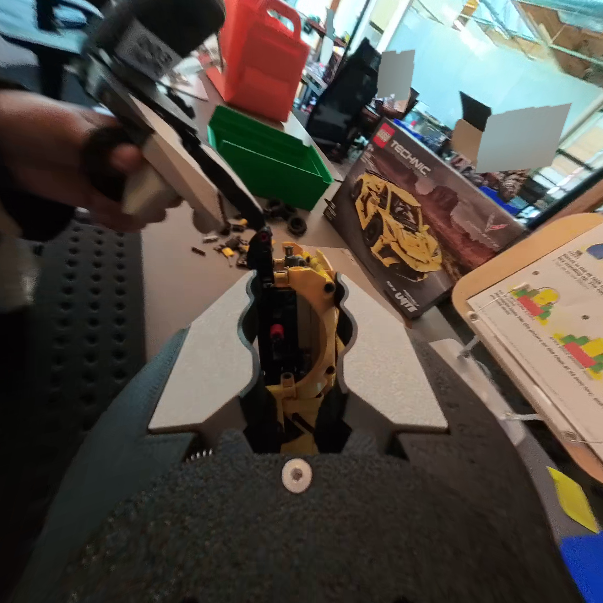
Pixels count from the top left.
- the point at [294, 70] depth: 94.1 centimetres
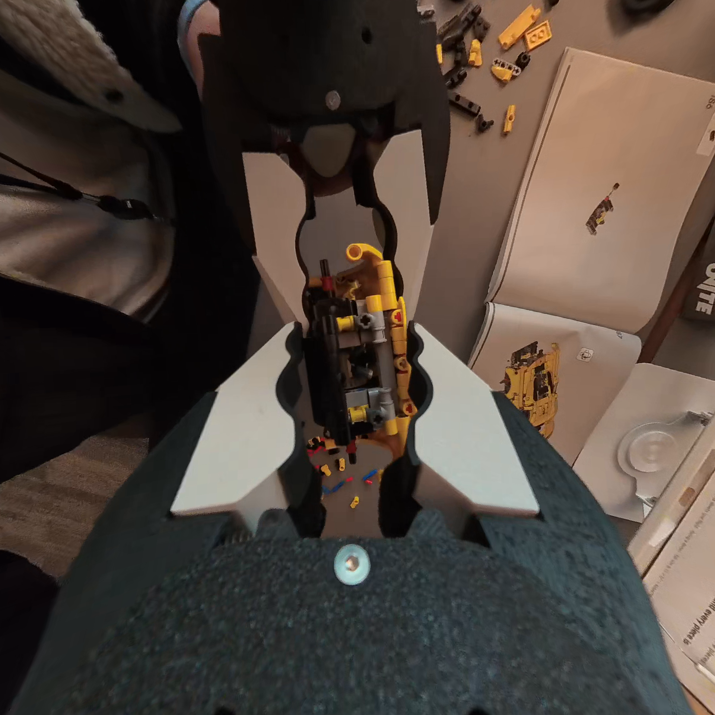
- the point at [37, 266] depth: 26.2 centimetres
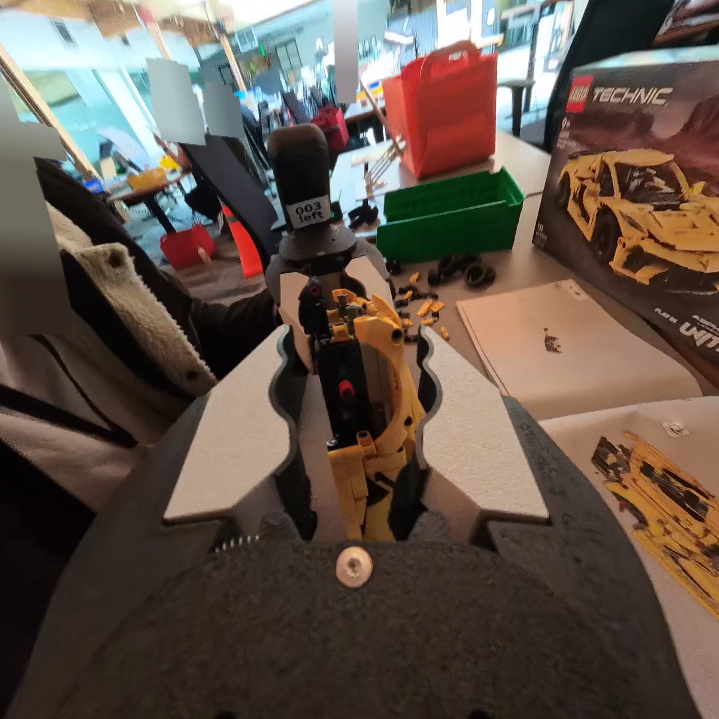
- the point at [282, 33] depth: 466.1 centimetres
